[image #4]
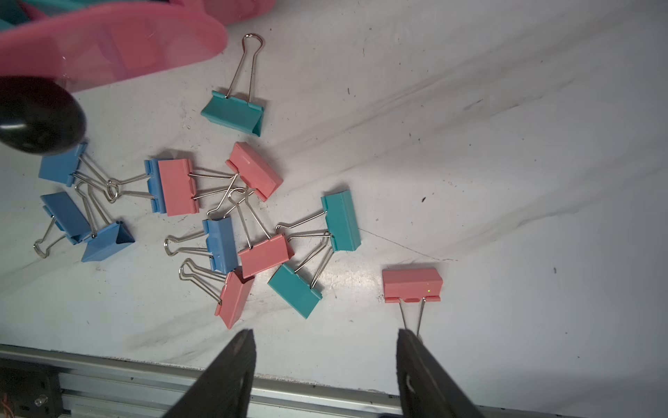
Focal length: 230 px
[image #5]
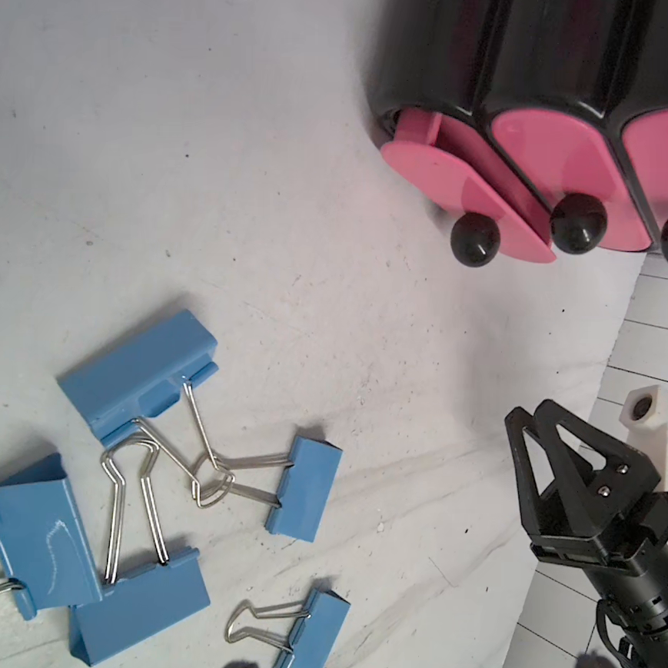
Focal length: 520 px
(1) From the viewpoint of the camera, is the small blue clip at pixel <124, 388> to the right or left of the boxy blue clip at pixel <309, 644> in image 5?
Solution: left
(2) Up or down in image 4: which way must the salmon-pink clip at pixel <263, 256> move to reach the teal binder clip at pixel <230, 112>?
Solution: up
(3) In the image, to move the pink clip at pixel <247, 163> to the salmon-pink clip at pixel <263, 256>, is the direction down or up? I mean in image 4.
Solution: down
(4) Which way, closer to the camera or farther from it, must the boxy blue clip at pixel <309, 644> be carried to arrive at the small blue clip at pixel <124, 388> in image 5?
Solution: closer
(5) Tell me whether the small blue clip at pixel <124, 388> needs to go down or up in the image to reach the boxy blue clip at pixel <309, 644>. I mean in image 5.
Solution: down
